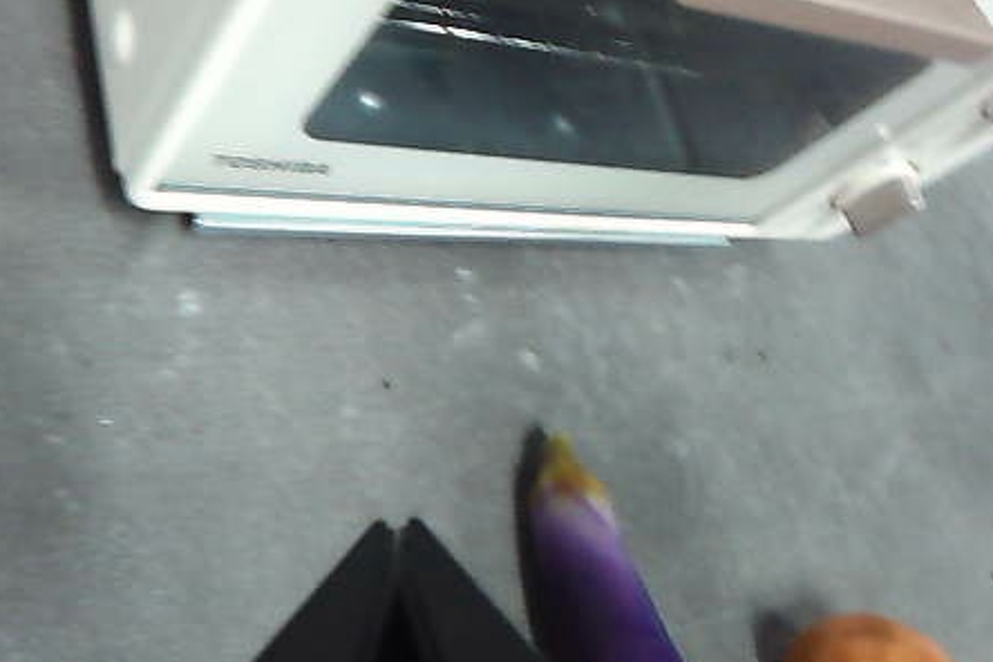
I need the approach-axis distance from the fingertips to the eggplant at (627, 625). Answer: 17.6 centimeters.
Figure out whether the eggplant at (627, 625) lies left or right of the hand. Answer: Right.
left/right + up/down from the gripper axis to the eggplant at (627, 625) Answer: 7.5 centimeters right, 14.9 centimeters down.
